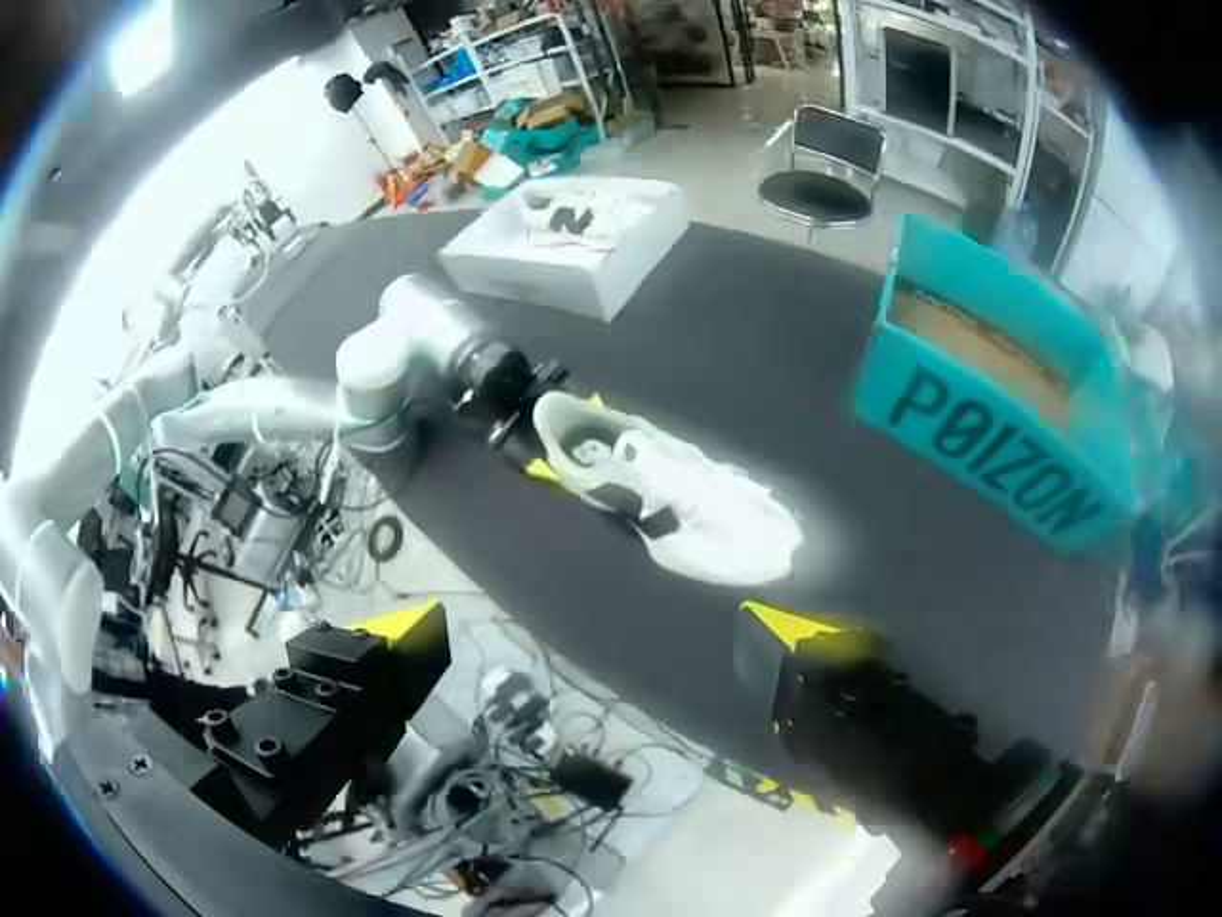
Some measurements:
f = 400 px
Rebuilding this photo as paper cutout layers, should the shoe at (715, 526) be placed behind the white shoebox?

no

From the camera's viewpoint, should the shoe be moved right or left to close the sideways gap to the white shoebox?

left

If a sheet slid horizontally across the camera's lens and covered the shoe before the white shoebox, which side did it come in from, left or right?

right

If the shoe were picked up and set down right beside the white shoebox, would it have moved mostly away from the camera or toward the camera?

away from the camera

